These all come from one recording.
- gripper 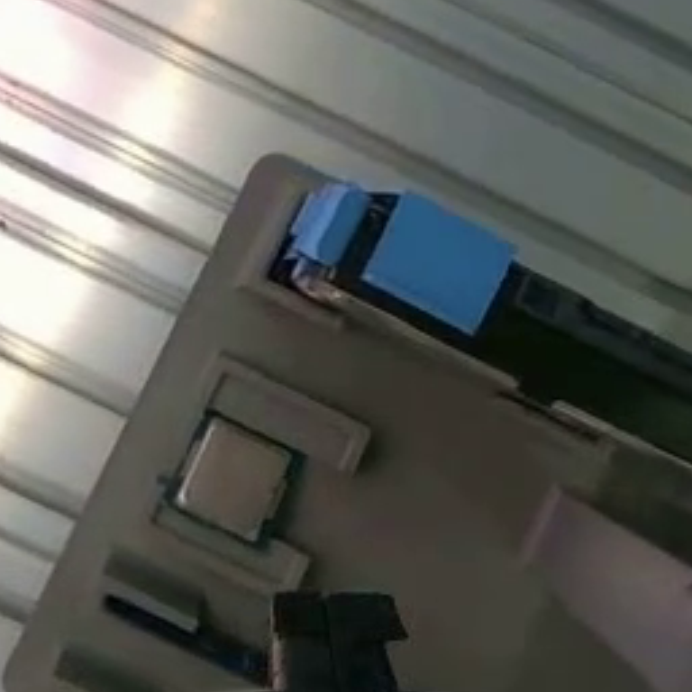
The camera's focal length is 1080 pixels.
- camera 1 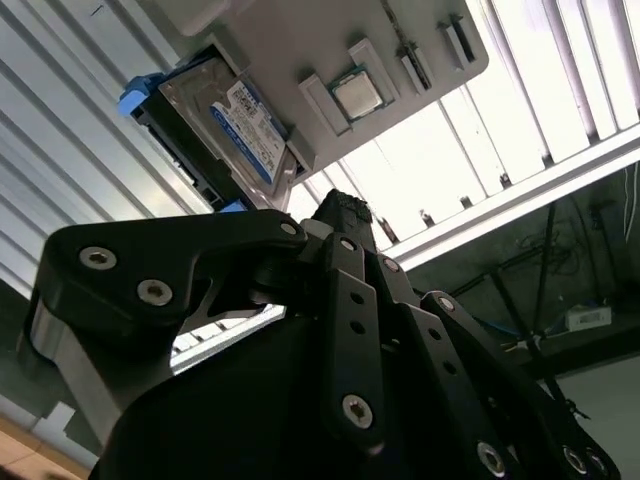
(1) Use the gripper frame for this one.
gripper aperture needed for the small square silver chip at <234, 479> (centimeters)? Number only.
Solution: 3.3
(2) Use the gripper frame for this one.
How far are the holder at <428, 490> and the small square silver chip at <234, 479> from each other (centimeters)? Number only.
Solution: 6.7
